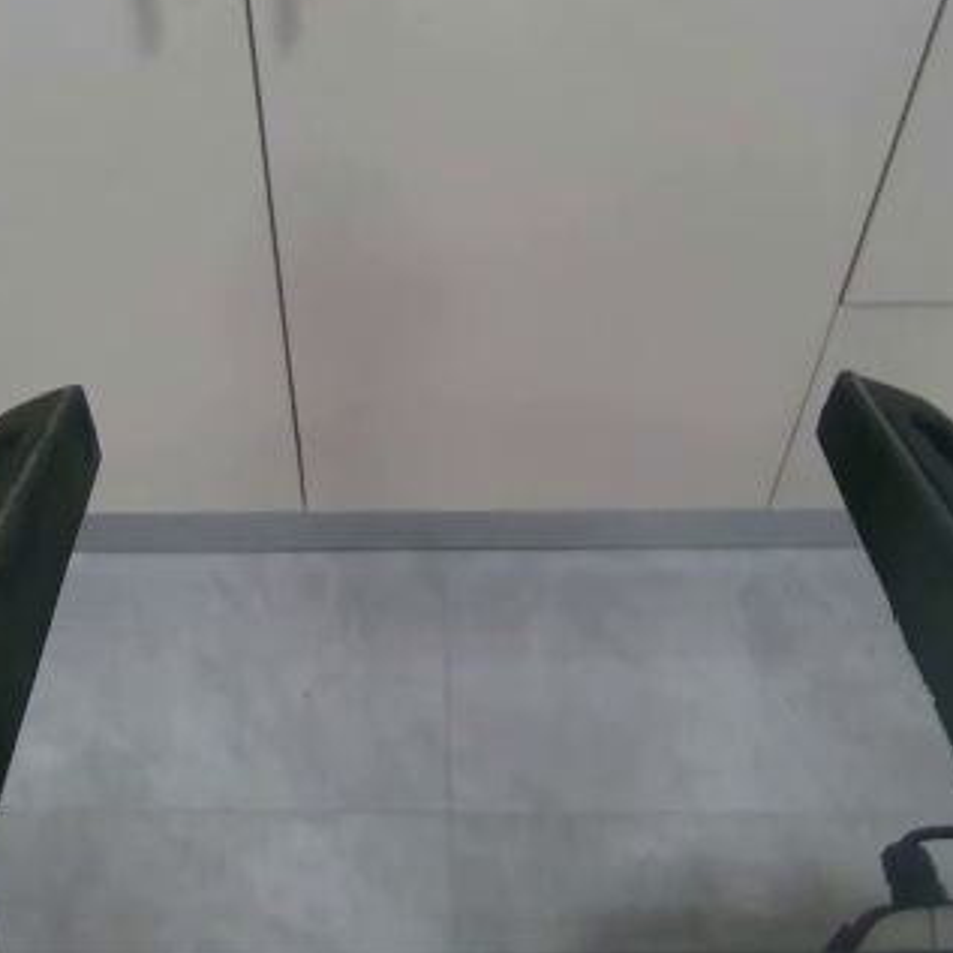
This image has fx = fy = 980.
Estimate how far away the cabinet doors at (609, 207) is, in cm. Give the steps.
True size ≈ 41.7 cm
Edges: (275, 207), (870, 207)
Size in the image = 870 - 275 = 595 px
Depth = focal length · true size / size in the image = 980 · 41.7 / 595 = 68.7 cm
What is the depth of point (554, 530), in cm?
101.4
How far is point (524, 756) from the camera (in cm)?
85.4
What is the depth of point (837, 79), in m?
0.616
